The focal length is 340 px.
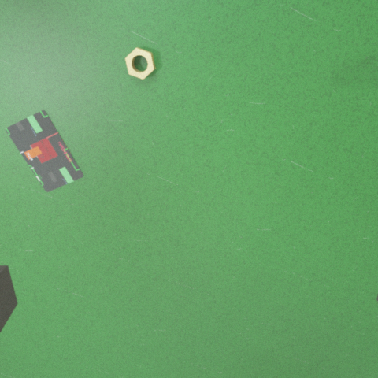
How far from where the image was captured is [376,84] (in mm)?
349

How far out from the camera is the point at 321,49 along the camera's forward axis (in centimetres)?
33.7

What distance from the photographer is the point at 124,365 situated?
0.53 meters

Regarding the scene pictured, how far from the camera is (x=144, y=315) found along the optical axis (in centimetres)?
48.6

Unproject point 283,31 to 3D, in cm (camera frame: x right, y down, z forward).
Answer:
(9.2, -15.3, 33.2)

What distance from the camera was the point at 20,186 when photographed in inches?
16.15

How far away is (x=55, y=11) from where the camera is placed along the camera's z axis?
331 mm

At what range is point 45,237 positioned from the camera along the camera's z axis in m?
0.44

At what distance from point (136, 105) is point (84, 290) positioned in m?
0.27

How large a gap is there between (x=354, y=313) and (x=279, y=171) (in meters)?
0.24

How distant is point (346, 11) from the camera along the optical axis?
32.3 cm

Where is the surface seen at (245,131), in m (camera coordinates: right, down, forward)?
(0.062, -0.063, 0.373)

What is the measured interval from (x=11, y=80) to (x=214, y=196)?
25.5cm

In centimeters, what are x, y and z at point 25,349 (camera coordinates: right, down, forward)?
(-25.2, 24.8, 52.3)

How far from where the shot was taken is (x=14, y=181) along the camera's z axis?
407 millimetres
